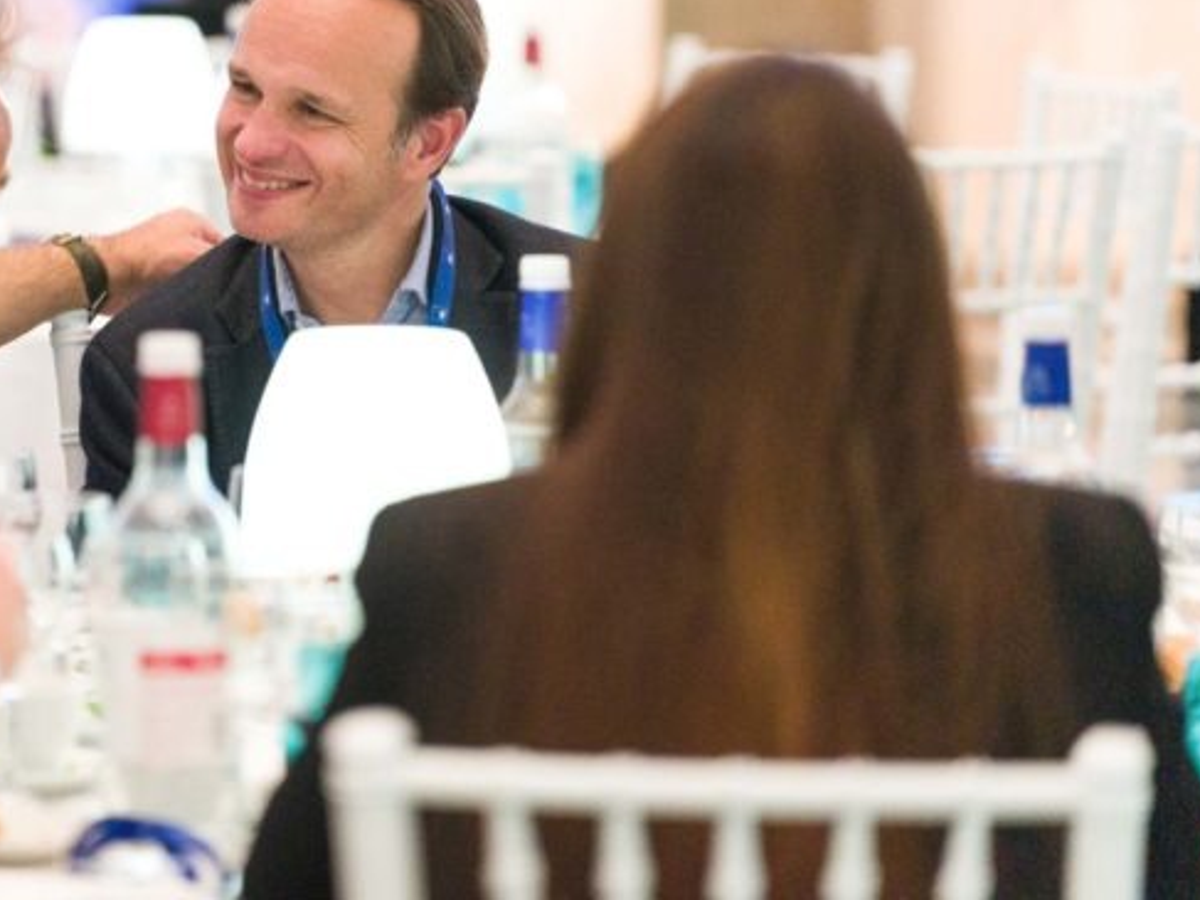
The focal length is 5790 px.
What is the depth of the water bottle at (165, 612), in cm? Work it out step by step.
Edge pixels: (165, 329), (165, 820)
Real span ≈ 28.2 cm
Span in the image = 820 - 329 = 491 px
Distance = focal length * real span / span in the image = 5790 * 28.2 / 491 = 332.5 cm
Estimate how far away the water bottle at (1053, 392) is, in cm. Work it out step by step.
Edge pixels: (1034, 305), (1051, 480)
Real span ≈ 12.9 cm
Span in the image = sqrt((1051 - 1034)^2 + (480 - 305)^2) = 176 px
Distance = focal length * real span / span in the image = 5790 * 12.9 / 176 = 424.4 cm
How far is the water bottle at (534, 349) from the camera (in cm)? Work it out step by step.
Edge pixels: (548, 253), (522, 471)
Real span ≈ 16.3 cm
Span in the image = sqrt((548 - 522)^2 + (471 - 253)^2) = 220 px
Distance = focal length * real span / span in the image = 5790 * 16.3 / 220 = 429.0 cm
